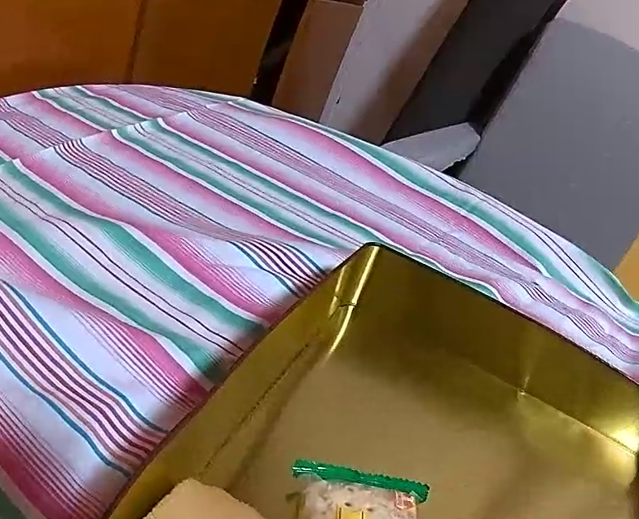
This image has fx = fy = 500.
Q1. is the point at (x=265, y=38) closer than 68in to the camera
Options: Yes | No
A1. Yes

Q2. Can you tell how far the point at (x=196, y=76) is from the camera?
Options: 61.2in | 36.2in
A2. 36.2in

Q3. Is the point at (x=551, y=504) at less than 20in from the camera?
Options: No | Yes
A3. Yes

Q4. For this image, determine the depth of the point at (x=614, y=257).
Options: 35.0in | 57.7in
A4. 35.0in

